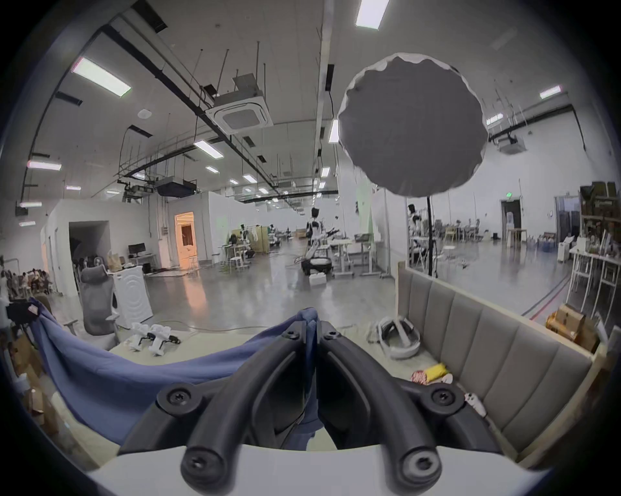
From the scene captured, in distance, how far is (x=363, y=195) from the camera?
409.8cm

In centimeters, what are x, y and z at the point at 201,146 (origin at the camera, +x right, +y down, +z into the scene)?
(-264.5, -247.5, 350.2)

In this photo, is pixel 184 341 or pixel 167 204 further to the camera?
pixel 167 204

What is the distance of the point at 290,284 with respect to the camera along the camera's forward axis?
3.734 meters

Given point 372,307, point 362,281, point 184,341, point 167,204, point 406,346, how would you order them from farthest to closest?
point 167,204 > point 362,281 > point 372,307 > point 184,341 > point 406,346

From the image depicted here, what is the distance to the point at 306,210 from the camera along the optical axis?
24.739ft

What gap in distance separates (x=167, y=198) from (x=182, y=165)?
1.660 m

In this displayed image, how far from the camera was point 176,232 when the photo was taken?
629.1cm

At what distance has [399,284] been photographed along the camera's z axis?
101.0 cm

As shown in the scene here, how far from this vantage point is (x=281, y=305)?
2.734m

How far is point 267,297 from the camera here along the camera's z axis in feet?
10.231

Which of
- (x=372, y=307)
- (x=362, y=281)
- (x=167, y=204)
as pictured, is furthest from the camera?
(x=167, y=204)

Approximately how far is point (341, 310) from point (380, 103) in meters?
2.320

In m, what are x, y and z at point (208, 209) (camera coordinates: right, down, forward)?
(-3.956, -1.532, 6.359)

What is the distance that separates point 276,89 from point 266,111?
2.435 meters

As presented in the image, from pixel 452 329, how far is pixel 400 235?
2.392 m

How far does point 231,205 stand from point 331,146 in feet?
15.575

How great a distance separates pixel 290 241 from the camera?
7149 millimetres

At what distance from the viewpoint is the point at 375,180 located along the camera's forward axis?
103.4 centimetres

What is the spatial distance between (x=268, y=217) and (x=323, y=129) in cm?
415.4

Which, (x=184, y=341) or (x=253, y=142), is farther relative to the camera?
(x=253, y=142)

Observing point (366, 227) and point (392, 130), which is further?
point (366, 227)

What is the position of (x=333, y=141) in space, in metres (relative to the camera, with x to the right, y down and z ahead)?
(0.641, -2.953, 4.525)
